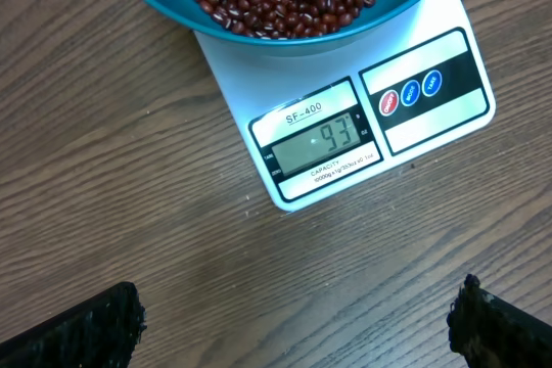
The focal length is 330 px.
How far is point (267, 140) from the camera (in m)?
0.203
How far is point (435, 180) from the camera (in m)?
0.223
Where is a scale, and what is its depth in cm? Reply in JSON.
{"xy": [345, 110], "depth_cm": 20.2}
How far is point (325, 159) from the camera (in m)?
0.206
